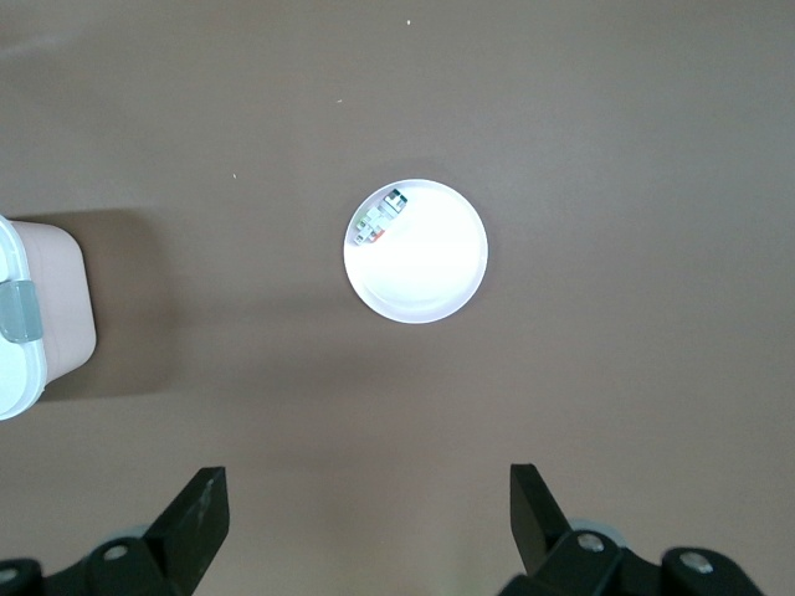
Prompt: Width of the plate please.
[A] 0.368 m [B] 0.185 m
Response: B

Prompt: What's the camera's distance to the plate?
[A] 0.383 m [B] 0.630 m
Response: B

